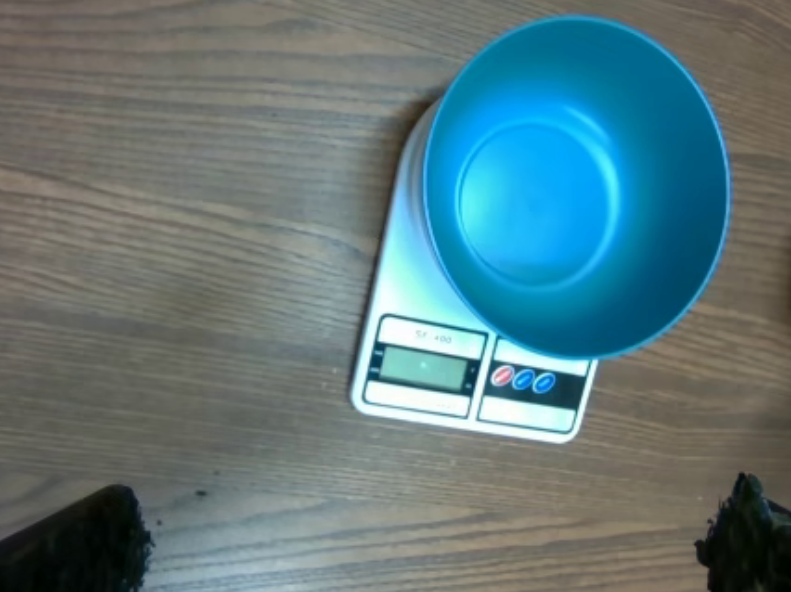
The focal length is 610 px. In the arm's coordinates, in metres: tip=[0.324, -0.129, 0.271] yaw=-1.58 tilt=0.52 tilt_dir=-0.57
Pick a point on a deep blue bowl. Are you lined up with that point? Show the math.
Deep blue bowl: at (578, 162)
Where the gripper would land: (303, 355)
Error right in the picture ≈ 0.160 m
Error up in the picture ≈ 0.118 m
Picture right, in the arm's axes = (cos(yaw), sin(yaw)) = (cos(-1.58), sin(-1.58)) = (-0.009, -1.000)
Picture up, in the arm's axes = (-sin(yaw), cos(yaw)) = (1.000, -0.009)
Move = error right × picture right + error up × picture up = 0.160 × (-0.009, -1.000) + 0.118 × (1.000, -0.009) = (0.117, -0.161) m
New position = tip + move = (0.324, -0.129) + (0.117, -0.161) = (0.441, -0.290) m
Distance to move = √(0.117² + (-0.161)²) = 0.199 m
Lined up (within 0.02 m)? 0.199 ≥ 0.02, so no
